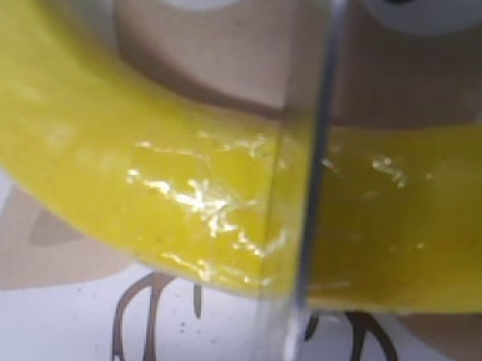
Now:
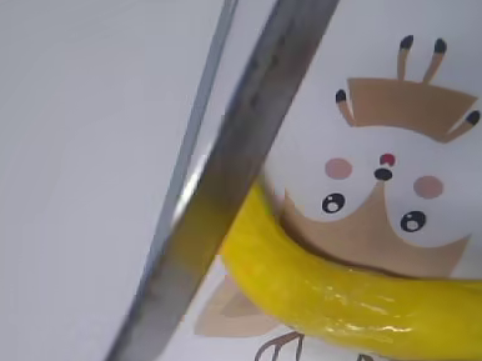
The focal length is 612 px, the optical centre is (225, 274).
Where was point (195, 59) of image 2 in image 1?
out of view
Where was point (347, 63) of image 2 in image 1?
out of view
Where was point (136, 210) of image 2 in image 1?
out of view
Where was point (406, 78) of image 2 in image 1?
out of view
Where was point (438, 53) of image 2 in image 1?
out of view
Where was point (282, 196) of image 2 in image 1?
out of view
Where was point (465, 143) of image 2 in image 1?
out of view
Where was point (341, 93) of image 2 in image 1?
out of view
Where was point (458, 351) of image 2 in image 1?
out of view
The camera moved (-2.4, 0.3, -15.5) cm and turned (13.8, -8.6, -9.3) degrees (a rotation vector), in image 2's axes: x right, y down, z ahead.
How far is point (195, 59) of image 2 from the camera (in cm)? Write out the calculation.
Match in image 1: out of view, so can't triangulate
Estimated depth ~ 34.5 cm
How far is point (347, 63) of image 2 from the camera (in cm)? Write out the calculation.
Match in image 1: out of view, so can't triangulate
Estimated depth ~ 30.7 cm
